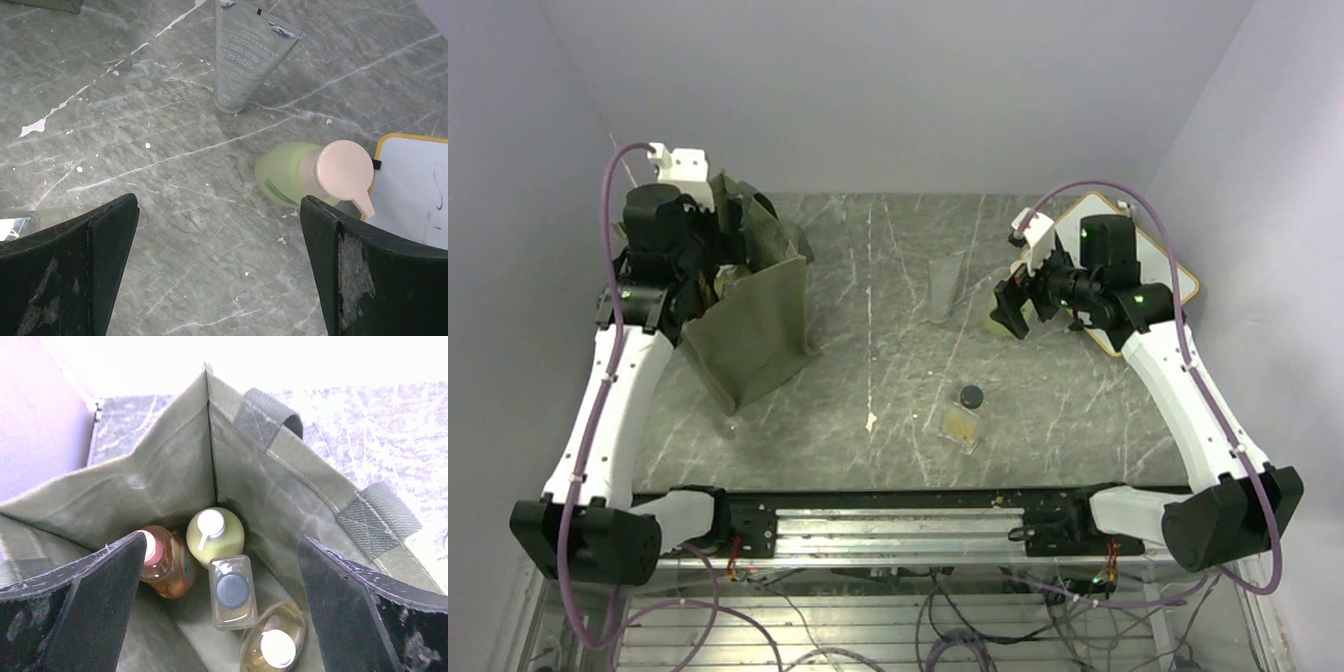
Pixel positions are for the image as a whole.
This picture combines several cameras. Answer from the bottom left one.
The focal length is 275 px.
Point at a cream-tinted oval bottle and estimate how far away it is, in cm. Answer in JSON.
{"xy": [276, 640], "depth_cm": 25.3}
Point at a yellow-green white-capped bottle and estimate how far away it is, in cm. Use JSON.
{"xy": [213, 535], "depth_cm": 30.8}
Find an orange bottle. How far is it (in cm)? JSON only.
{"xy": [164, 562], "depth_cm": 29.2}
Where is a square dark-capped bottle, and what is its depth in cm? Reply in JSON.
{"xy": [231, 591], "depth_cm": 27.2}
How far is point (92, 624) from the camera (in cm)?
9.5
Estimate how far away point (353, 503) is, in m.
0.190
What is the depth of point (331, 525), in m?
0.213
